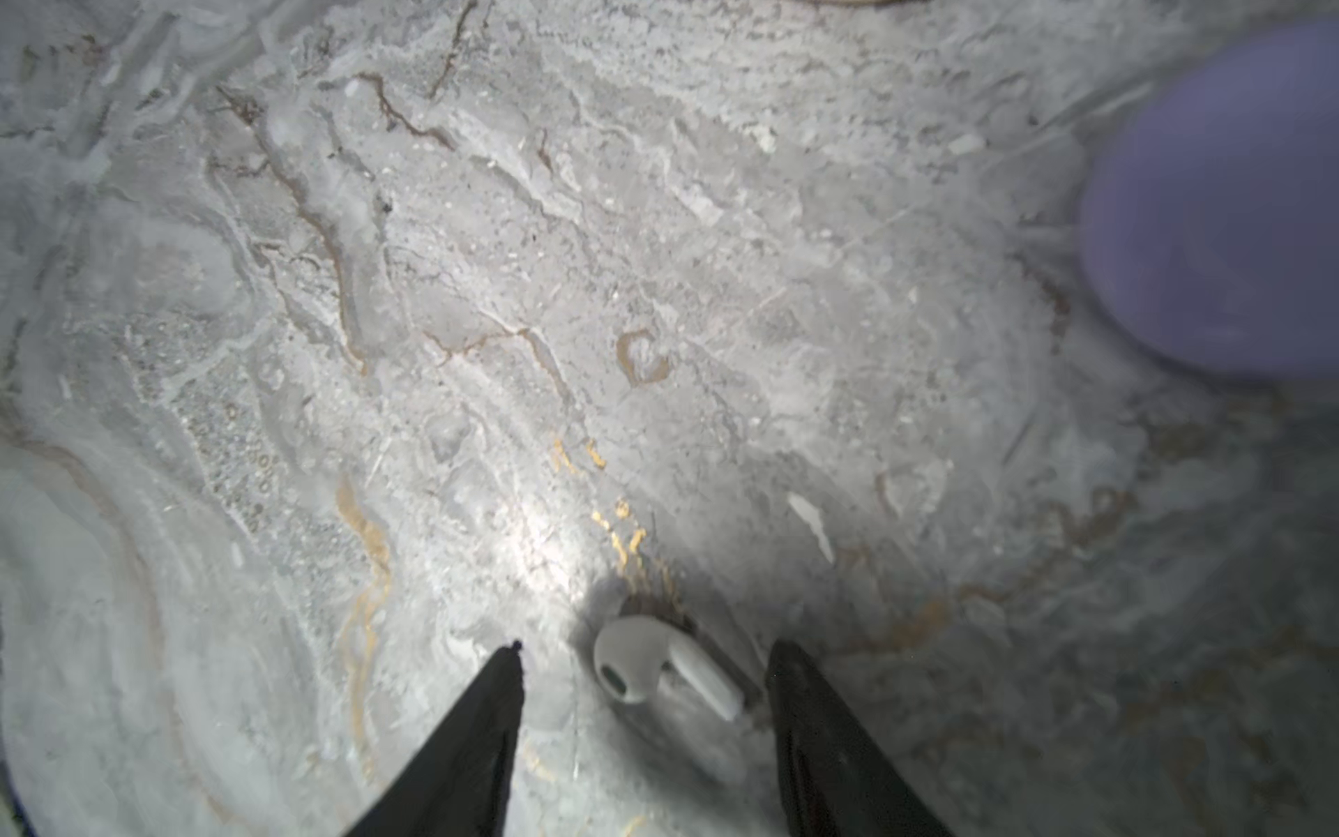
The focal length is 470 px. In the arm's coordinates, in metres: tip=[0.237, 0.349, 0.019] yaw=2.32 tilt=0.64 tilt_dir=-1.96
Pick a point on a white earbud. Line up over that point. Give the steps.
White earbud: pixel (636, 664)
Going straight down, the gripper lands at: (640, 673)
Error right in the picture ≈ 0.000 m
Error up in the picture ≈ 0.003 m
Picture right, in the arm's axes = (cos(yaw), sin(yaw)) = (cos(2.32), sin(2.32)) = (-0.681, 0.732)
Picture up, in the arm's axes = (-sin(yaw), cos(yaw)) = (-0.732, -0.681)
Move = error right × picture right + error up × picture up = 0.000 × (-0.681, 0.732) + 0.003 × (-0.732, -0.681) = (-0.002, -0.002) m
Target = tip + move = (0.237, 0.349) + (-0.002, -0.002) = (0.235, 0.347) m
Distance to move = √((-0.002)² + (-0.002)²) = 0.003 m
Already lined up (within 0.02 m)? 0.003 < 0.02, so yes
